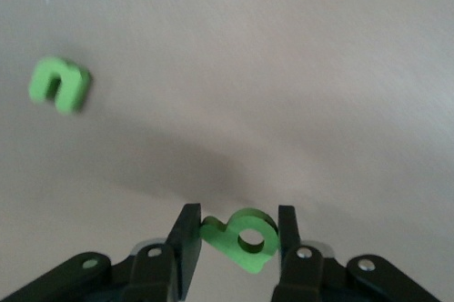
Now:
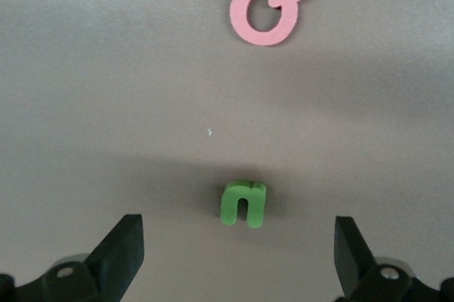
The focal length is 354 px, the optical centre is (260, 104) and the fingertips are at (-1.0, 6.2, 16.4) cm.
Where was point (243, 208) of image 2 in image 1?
[58, 90]
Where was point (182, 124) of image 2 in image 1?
out of view
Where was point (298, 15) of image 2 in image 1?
out of view
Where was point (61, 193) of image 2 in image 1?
out of view
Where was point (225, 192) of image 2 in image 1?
[38, 62]
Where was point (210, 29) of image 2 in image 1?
out of view
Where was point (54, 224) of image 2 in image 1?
out of view
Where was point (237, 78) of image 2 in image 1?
out of view
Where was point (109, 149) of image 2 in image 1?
out of view
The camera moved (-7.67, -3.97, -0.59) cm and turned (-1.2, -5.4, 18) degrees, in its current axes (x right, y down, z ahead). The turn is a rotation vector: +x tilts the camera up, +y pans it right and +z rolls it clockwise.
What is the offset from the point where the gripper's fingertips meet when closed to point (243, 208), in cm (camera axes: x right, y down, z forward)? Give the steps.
In image 1: (58, 90)
Lens distortion: small
Without the rotation = (58, 90) rotated by (1.2, 5.4, -18) degrees = (104, 139)
Shift in x = 104 - 243 = -139 px
Pixels from centre = 104 - 260 = -156 px
Depth = (focal length × move right - pixels from centre × move ahead) / shift = (354 × (-7.67) - (-156) × (-0.59)) / (-139) = (-2715.18 - 92.04) / (-139) = -2807.22 / (-139) = 20.2 cm
Right of the camera = (x - centre x) × depth / focal length = (243 - 260) × 20.2 / 354 = -1.0 cm
Down from the camera = (y - centre y) × depth / focal length = (208 - 104) × 20.2 / 354 = 5.9 cm
From the fingertips = (right, down, depth) - fingertips = (-1.0, 5.9, 20.2) - (-1.0, 6.2, 16.4) = (0.0, -0.3, 3.8) cm
Between the fingers? no
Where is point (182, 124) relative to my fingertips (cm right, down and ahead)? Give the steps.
In image 1: out of view, so can't triangulate
Estimated depth ≈ 19.3 cm
Right of the camera = (x - centre x) × depth / focal length = (182 - 260) × 19.3 / 354 = -4.3 cm
Down from the camera = (y - centre y) × depth / focal length = (124 - 104) × 19.3 / 354 = 1.1 cm
From the fingertips = (right, down, depth) - fingertips = (-4.3, 1.1, 19.3) - (-1.0, 6.2, 16.4) = (-3.3, -5.1, 2.9) cm
Between the fingers? no
